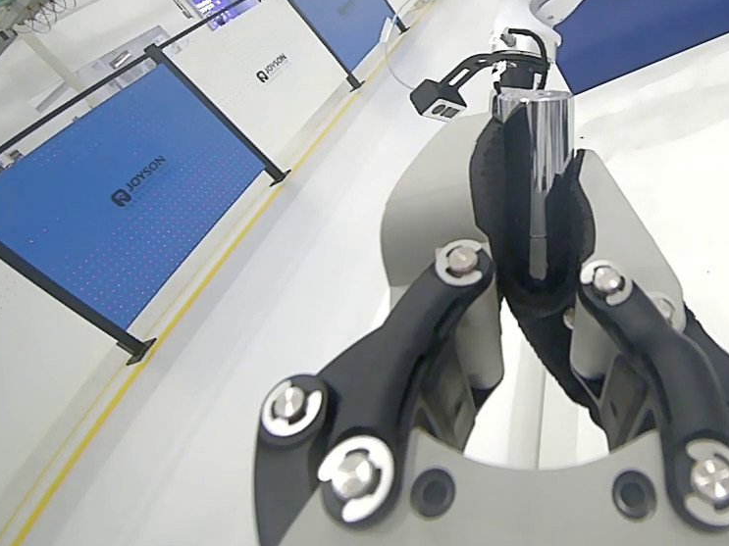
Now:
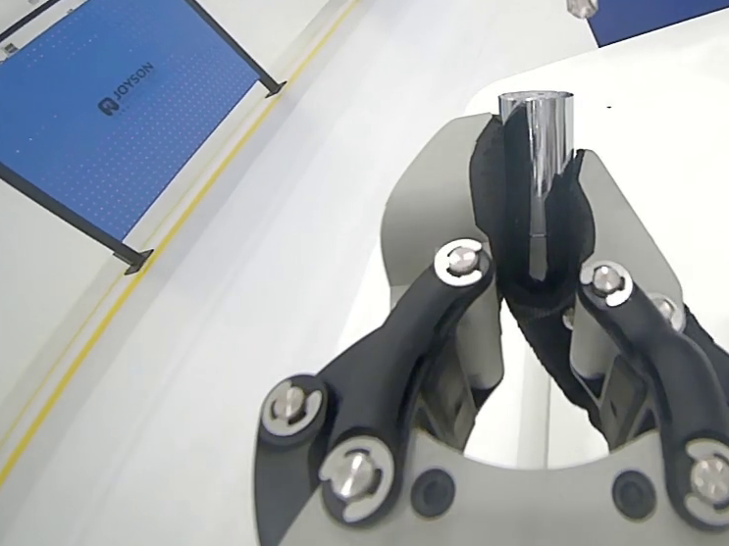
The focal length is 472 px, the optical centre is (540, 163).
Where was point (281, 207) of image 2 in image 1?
[286, 286]
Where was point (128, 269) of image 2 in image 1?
[130, 358]
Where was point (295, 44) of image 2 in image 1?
[300, 135]
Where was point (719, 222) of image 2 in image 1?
[668, 204]
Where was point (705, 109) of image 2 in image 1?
[657, 128]
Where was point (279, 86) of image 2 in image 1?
[283, 175]
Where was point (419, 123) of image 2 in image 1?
hidden
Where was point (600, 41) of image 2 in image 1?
[575, 93]
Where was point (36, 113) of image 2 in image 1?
[52, 205]
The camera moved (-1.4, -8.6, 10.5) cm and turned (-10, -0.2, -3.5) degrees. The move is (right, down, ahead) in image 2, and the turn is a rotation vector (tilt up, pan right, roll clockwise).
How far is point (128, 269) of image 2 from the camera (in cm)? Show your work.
Same point in image 1: (130, 358)
Lens distortion: too large to triangulate
Depth: about 241.1 cm
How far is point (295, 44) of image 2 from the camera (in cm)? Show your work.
Same point in image 1: (300, 135)
Lens distortion: small
Corrected for the turn = (300, 135) rotated by (10, 0.2, 3.5) degrees = (300, 36)
Parallax in y = 36 - 44 = -8 px, too small to triangulate
Depth: about 368.8 cm
